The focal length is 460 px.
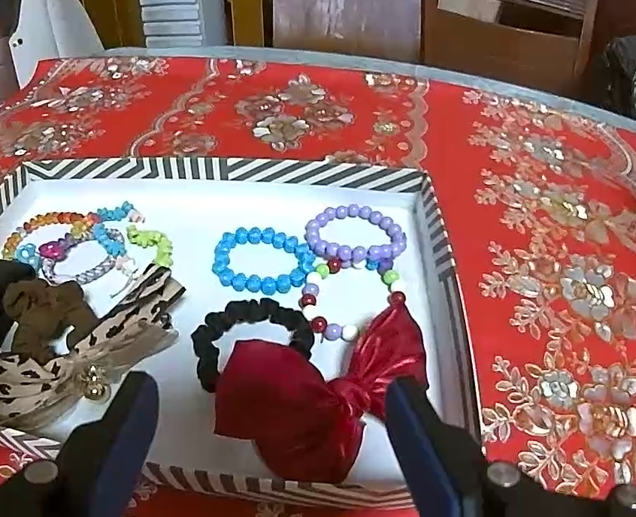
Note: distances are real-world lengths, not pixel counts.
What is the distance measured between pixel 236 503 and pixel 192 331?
104mm

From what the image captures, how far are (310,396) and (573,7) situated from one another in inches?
37.89

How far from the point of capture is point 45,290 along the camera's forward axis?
0.801 feet

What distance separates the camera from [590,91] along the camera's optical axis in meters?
0.765

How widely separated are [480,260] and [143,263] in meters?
0.232

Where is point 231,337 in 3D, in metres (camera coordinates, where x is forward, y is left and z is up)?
(0.252, 0.048, -0.044)

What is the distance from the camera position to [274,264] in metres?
0.298

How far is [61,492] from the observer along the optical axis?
67mm

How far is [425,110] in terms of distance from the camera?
19.06 inches

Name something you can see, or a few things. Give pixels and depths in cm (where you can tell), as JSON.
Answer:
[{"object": "blue bracelet", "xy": [262, 261]}, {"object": "purple bracelet", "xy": [356, 234]}, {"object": "striped-rim white tray", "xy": [443, 246], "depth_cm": 27.1}, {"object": "black scrunchie", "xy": [251, 328]}, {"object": "red bow", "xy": [311, 411], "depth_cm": 19.9}]

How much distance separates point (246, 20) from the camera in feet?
3.446

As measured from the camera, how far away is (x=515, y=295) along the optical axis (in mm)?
289

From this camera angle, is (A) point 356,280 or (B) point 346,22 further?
(B) point 346,22

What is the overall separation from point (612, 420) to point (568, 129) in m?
0.384

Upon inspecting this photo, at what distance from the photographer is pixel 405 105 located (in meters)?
0.491

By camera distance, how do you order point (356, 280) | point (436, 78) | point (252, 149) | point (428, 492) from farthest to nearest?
point (436, 78), point (252, 149), point (356, 280), point (428, 492)

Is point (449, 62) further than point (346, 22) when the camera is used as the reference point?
No

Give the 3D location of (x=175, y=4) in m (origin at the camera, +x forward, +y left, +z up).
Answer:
(1.050, 0.362, 0.680)
